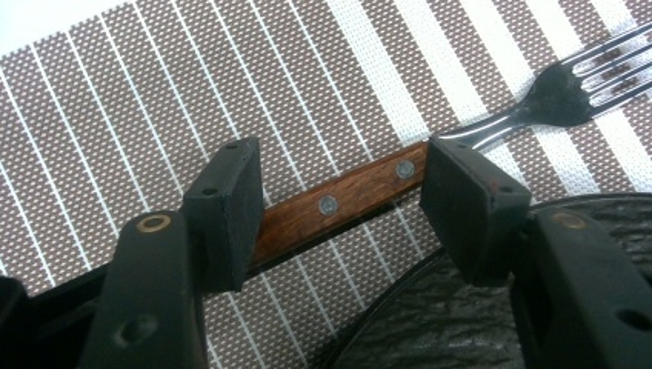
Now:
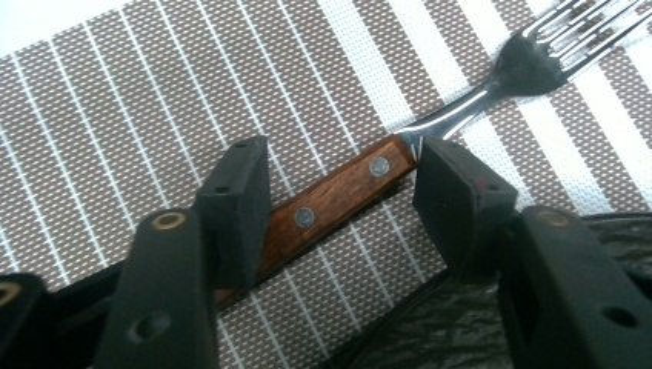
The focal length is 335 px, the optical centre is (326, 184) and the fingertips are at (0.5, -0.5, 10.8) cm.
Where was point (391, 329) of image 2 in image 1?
[393, 301]
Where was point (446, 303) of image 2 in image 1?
[445, 277]
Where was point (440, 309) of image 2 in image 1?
[439, 283]
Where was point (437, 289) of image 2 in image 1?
[436, 264]
